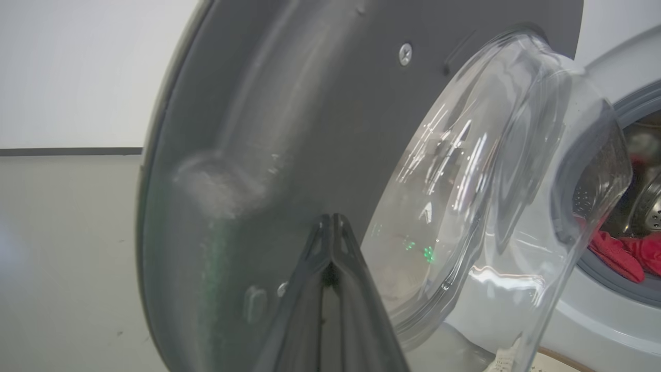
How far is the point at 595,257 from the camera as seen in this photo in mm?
388

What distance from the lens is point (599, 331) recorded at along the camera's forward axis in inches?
14.72

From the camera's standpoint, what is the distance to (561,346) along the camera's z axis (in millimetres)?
413

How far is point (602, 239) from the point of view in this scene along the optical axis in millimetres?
394

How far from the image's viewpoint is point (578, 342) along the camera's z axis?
39.3 centimetres

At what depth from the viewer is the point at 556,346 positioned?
419 mm
